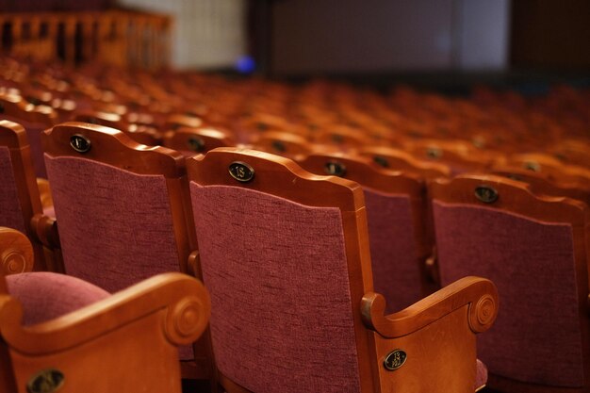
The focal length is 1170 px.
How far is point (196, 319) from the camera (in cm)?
262.5
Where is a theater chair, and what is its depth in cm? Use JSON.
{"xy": [122, 212], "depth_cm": 316.0}
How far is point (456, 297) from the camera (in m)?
3.124
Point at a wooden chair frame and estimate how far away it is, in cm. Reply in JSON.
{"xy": [142, 165], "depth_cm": 311.6}
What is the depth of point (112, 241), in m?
3.212
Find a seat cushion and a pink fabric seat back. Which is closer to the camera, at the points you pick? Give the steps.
Seat cushion: pixel (51, 295), depth ≈ 259.8 cm
Pink fabric seat back: pixel (519, 289), depth ≈ 367.1 cm
Comparison: 259.8 < 367.1
Closer: seat cushion
